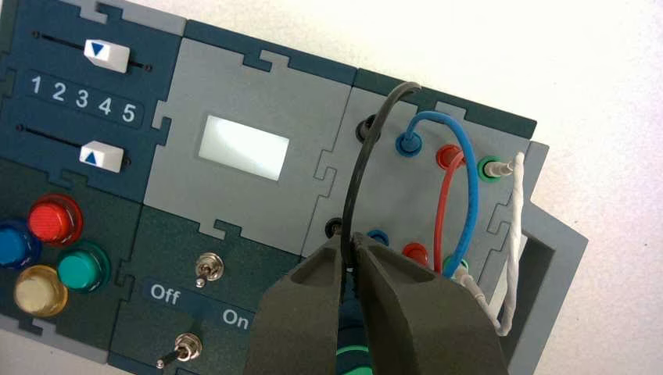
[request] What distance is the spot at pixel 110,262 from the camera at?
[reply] 0.201 m
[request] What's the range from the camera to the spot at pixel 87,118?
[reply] 0.193 m
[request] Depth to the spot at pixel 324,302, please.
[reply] 0.079 m
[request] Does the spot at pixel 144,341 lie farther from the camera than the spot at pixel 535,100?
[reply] No
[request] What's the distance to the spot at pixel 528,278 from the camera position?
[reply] 0.191 m
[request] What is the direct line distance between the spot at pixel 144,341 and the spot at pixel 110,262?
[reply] 0.054 m
